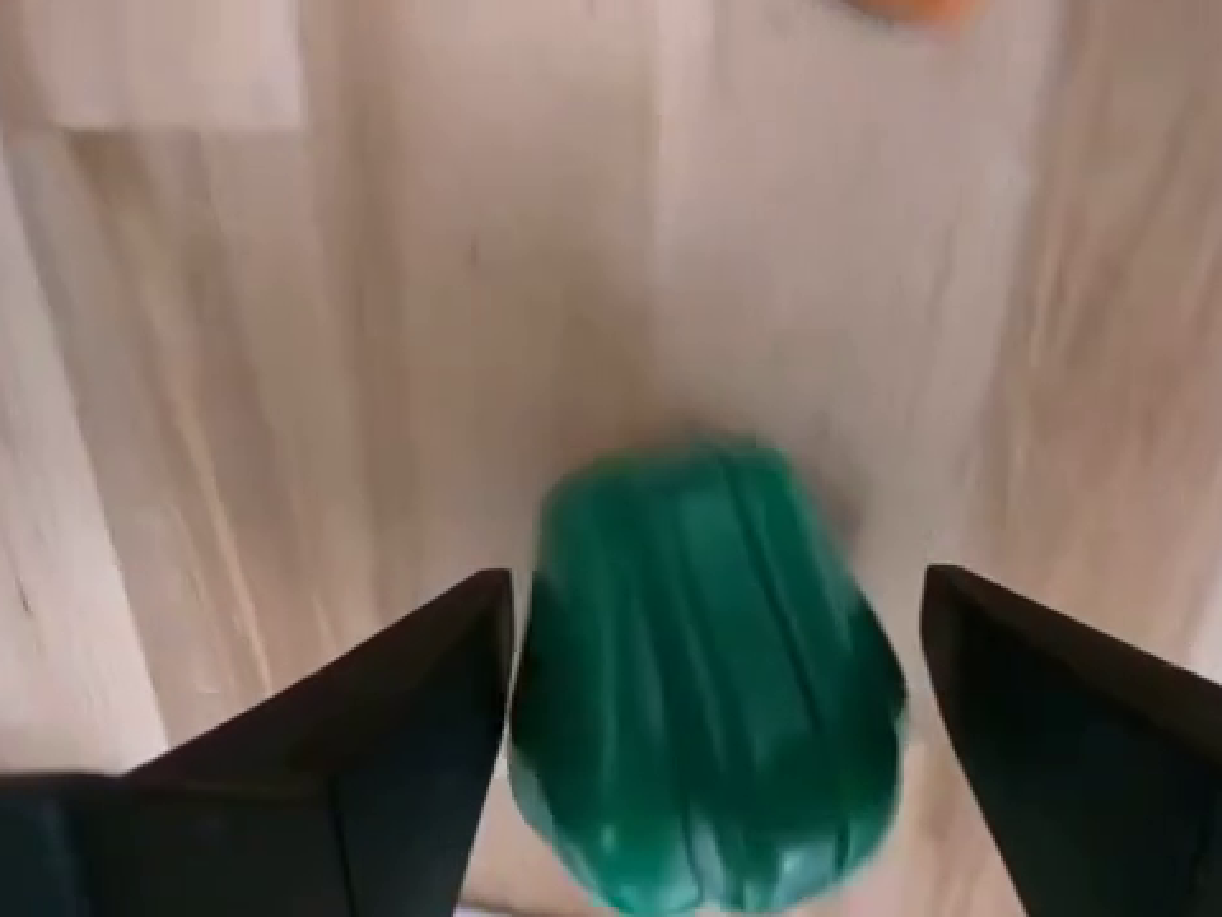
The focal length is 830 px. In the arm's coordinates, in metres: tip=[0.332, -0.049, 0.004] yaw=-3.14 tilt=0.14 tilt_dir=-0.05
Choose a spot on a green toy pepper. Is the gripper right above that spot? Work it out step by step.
Green toy pepper: at (711, 709)
Spot straight below the gripper: (729, 599)
Offset right in the image ~ -0.001 m
Offset up in the image ~ 0.001 m
Image right, in the arm's axes = (cos(yaw), sin(yaw)) = (cos(-3.14), sin(-3.14)) = (-1.000, -0.002)
Image up, in the arm's axes = (-sin(yaw), cos(yaw)) = (0.002, -1.000)
Move = offset right * image right + offset up * image up = -0.001 * (-1.000, -0.002) + 0.001 * (0.002, -1.000) = (0.001, -0.001) m
Goal = tip + move = (0.332, -0.049) + (0.001, -0.001) = (0.333, -0.050) m
Length of the move = sqrt(0.001**2 + (-0.001)**2) = 0.001 m
Lined up (within 0.02 m)? 0.001 < 0.02, so yes
